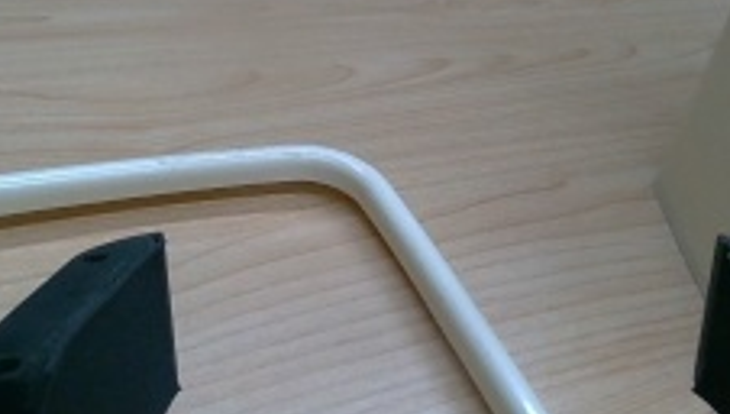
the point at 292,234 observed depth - 0.22m
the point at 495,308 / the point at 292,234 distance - 0.07m
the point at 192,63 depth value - 0.29m
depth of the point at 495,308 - 0.21m
